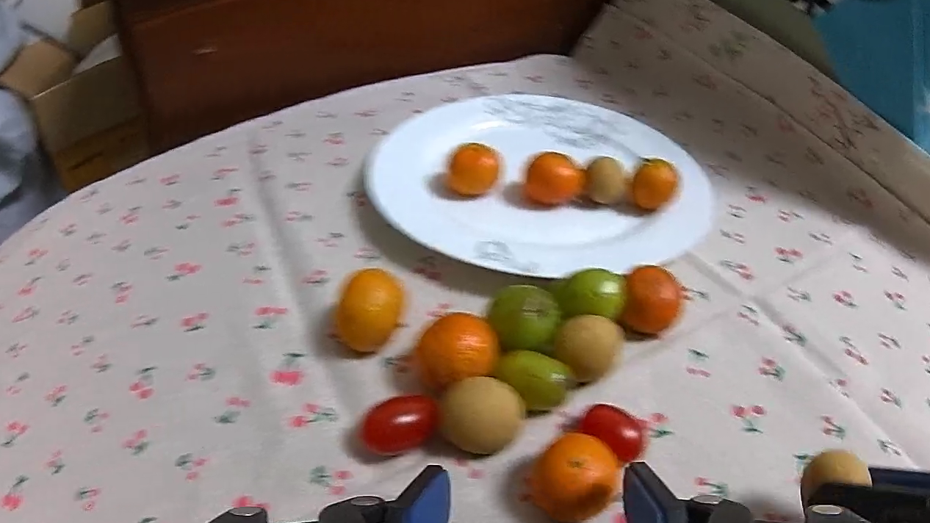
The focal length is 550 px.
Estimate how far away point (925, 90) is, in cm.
26.3
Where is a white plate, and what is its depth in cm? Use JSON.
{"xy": [540, 234], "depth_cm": 28.3}
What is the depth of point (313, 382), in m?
0.214
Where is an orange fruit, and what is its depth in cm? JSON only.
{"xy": [573, 477], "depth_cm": 17.2}
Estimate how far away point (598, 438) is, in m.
0.194
